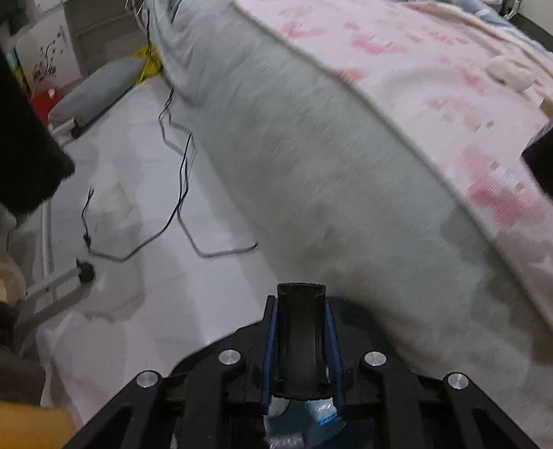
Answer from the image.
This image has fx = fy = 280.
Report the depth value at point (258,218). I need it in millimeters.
Depth: 420 mm.
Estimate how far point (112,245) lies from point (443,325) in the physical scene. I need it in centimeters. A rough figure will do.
Somewhere around 67 cm.
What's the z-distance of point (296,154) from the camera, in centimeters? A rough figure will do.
26 cm from the camera.
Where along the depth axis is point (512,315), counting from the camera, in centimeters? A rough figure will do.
I'd estimate 11 cm.
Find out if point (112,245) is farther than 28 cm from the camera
yes
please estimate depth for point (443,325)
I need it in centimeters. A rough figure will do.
Looks like 15 cm.
